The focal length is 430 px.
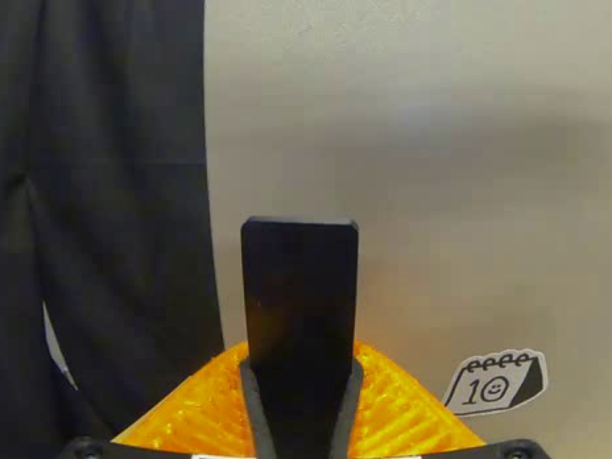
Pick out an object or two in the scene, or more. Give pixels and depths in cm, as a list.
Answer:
- grey cabinet door [515,145]: 12.9 cm

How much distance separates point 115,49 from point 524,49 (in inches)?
36.48

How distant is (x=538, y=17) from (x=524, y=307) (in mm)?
122

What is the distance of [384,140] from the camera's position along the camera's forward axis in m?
0.137

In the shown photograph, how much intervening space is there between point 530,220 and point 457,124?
0.048m

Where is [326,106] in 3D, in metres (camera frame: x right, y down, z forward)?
(0.007, -0.047, 0.137)

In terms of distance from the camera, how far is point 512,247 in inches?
5.49

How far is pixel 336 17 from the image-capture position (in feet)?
0.416

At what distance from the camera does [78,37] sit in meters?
0.792

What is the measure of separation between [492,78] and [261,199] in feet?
0.309

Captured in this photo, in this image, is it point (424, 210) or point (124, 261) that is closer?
point (424, 210)

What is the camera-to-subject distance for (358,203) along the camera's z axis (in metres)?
0.145

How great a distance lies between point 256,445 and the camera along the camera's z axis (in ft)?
0.264

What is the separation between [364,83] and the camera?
13.2 centimetres

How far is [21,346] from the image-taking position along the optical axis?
84.5 centimetres

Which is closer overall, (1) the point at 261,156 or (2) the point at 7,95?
(1) the point at 261,156

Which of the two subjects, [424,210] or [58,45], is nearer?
[424,210]

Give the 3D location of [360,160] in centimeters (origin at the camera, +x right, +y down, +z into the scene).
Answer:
(1.9, -2.7, 14.1)
